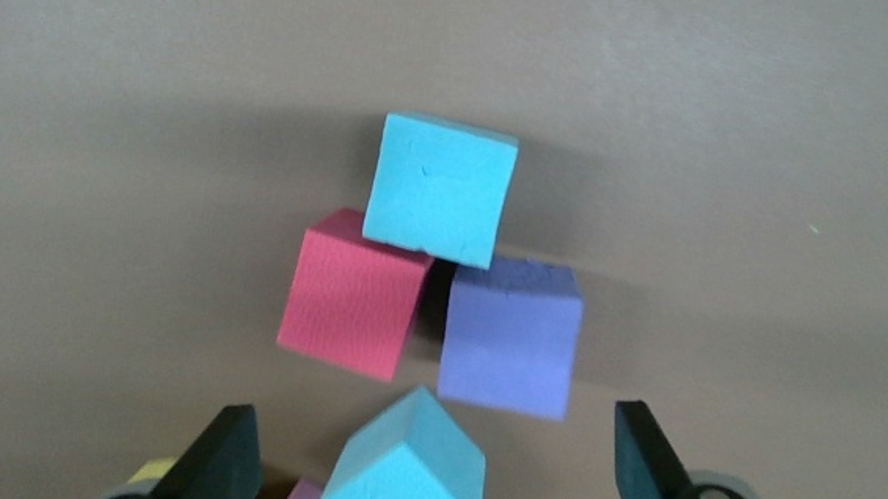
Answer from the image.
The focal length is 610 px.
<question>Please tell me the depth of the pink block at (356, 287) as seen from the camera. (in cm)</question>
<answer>About 28.4 centimetres.</answer>
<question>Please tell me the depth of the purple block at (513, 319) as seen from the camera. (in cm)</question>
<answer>About 28.4 centimetres.</answer>
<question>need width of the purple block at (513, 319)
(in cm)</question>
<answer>6.0 centimetres or so.</answer>
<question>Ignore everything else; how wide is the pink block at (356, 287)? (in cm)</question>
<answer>Roughly 5.9 centimetres.</answer>
